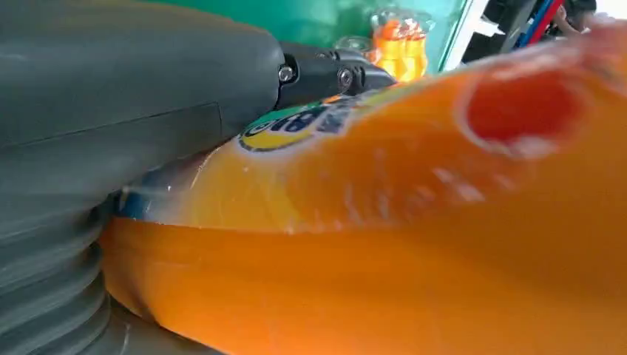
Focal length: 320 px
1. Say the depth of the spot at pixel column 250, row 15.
~0.290 metres.
